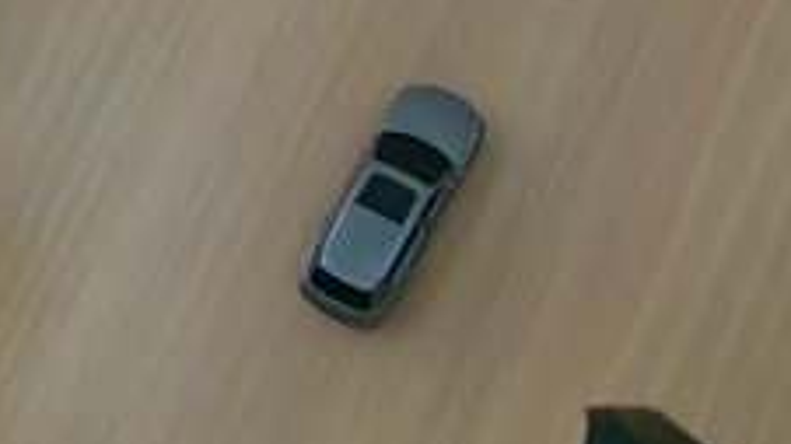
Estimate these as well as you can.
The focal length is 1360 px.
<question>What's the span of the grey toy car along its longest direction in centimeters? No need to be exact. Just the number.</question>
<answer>7</answer>
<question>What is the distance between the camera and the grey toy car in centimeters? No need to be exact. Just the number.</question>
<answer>35</answer>
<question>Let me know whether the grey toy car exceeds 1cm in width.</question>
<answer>Yep</answer>
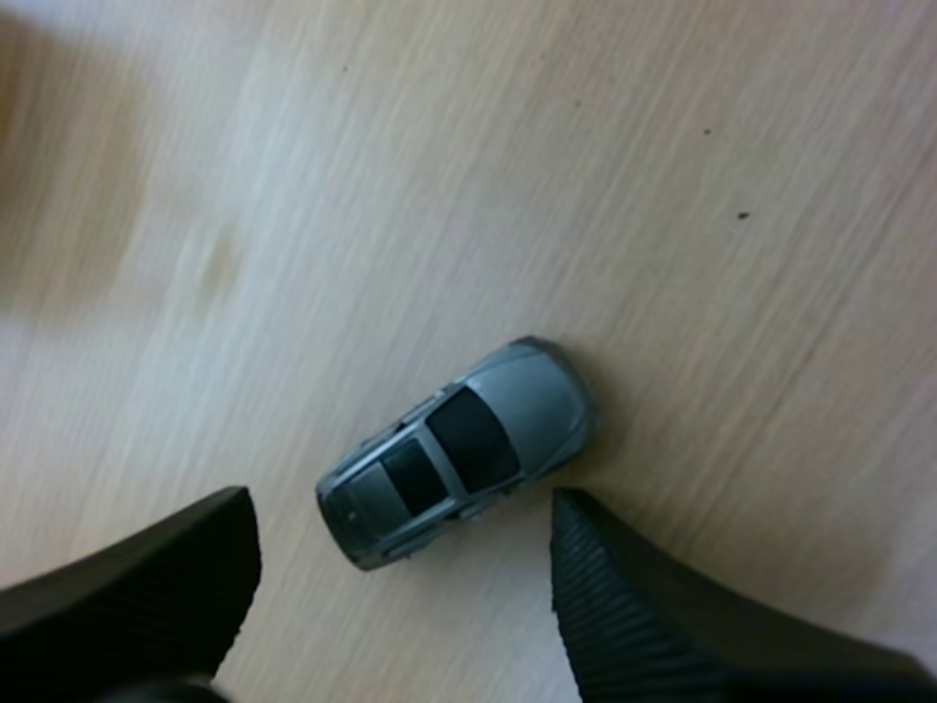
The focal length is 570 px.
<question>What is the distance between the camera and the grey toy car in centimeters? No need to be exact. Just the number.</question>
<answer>10</answer>
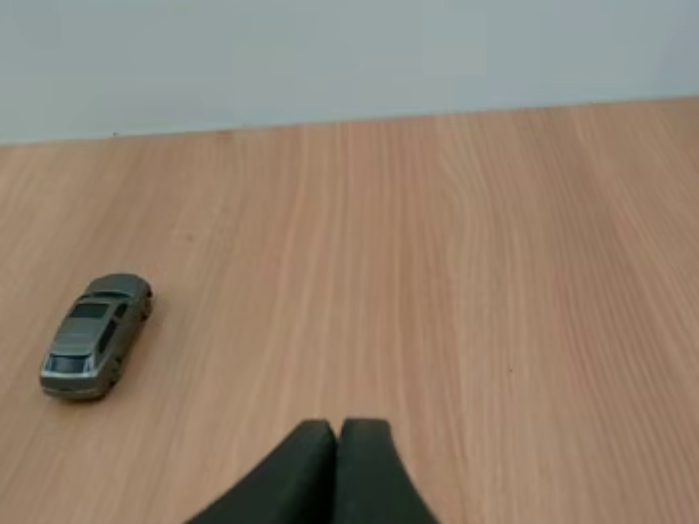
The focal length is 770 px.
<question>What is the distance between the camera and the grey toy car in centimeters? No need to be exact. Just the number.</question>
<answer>30</answer>
